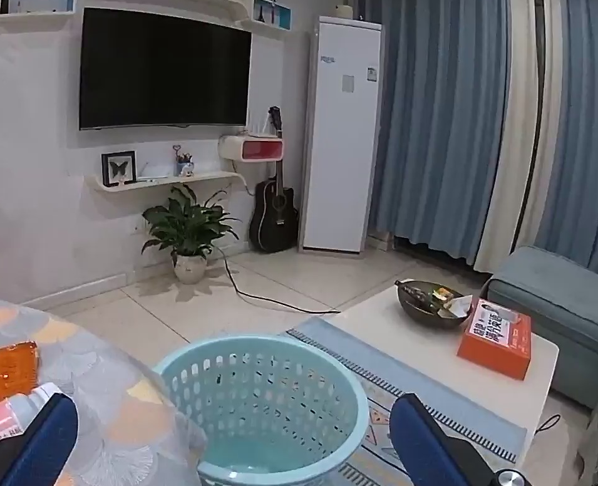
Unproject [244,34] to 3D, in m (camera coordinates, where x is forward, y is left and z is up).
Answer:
(2.151, 0.286, 1.312)

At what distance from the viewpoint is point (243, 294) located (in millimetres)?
2091

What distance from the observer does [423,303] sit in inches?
45.39

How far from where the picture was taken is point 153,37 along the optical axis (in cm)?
170.1

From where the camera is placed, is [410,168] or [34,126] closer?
[34,126]

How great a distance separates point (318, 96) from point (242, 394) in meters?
2.318

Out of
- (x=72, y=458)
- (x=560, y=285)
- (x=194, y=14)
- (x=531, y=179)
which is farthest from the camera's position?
(x=531, y=179)

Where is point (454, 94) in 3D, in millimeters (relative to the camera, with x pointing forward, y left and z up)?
(2455, -1130, 1072)

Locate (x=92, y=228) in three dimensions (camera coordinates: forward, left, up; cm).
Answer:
(178.8, 105.3, 9.7)

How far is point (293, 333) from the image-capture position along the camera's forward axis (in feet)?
3.408

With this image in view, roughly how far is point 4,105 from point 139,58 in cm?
70.8

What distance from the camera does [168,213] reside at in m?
2.007

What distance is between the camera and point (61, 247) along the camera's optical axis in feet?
5.483

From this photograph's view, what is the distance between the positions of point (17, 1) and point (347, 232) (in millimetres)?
2506

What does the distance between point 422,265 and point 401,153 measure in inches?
33.75

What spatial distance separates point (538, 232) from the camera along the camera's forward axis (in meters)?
2.260

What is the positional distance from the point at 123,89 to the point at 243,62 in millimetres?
826

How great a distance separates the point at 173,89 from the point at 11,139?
2.918 feet

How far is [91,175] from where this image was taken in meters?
1.718

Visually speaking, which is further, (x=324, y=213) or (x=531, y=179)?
(x=324, y=213)

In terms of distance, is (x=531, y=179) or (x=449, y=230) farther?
(x=449, y=230)

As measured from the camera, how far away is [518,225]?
2363 mm

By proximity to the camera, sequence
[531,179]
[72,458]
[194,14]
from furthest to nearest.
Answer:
[531,179], [194,14], [72,458]
